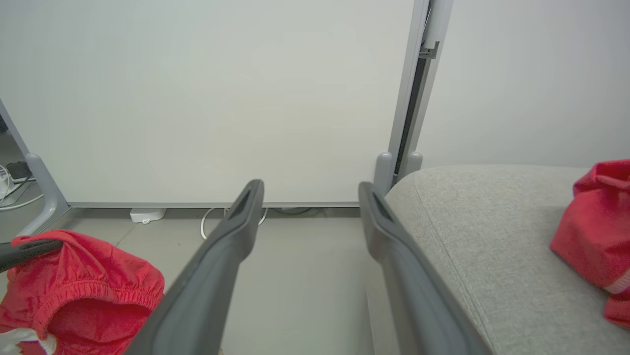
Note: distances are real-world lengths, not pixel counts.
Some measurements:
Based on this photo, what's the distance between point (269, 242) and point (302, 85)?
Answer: 17.0 in
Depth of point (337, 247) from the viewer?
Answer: 26.8 in
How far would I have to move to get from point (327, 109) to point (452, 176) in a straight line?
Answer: 13.0 in
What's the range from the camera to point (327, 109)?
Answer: 22.6 in
